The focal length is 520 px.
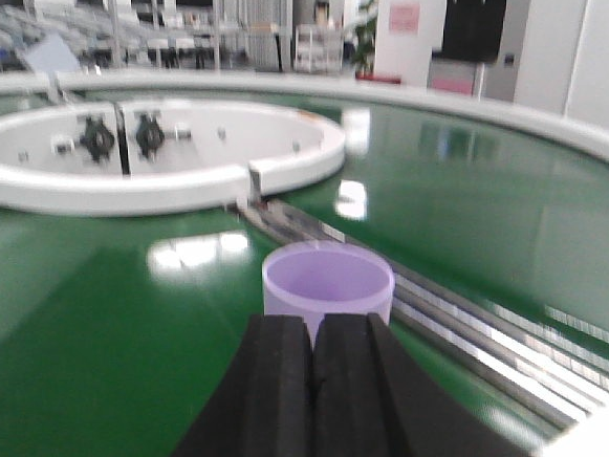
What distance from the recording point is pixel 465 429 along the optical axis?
0.08m

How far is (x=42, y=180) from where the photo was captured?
2.104 ft

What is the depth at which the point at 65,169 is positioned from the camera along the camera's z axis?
102.7 centimetres

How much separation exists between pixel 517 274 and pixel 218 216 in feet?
1.17

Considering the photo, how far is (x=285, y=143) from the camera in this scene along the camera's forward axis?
109.7 cm

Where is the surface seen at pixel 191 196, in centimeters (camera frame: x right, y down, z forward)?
(-14.3, -4.1, 65.9)

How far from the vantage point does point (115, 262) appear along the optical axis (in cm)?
53.2

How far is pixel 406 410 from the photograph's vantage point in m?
0.08

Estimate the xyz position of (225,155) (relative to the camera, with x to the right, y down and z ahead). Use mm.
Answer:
(-177, -165, 1170)

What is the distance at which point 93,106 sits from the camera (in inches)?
41.75

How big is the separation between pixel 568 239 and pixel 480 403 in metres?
0.34

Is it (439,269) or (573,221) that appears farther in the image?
(573,221)

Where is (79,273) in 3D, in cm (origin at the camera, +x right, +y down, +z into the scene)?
(-21.7, 4.3, 50.9)

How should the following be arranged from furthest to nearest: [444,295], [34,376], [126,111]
[126,111]
[444,295]
[34,376]

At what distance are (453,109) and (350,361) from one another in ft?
4.52

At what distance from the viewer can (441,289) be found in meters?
0.51

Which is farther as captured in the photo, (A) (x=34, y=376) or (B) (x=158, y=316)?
(B) (x=158, y=316)

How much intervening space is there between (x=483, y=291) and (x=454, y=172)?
40.3cm

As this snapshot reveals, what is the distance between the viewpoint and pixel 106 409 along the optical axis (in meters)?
0.34

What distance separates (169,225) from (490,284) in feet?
1.20

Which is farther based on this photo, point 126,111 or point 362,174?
point 126,111

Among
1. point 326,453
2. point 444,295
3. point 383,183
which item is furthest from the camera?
point 383,183

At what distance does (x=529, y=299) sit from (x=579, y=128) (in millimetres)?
728
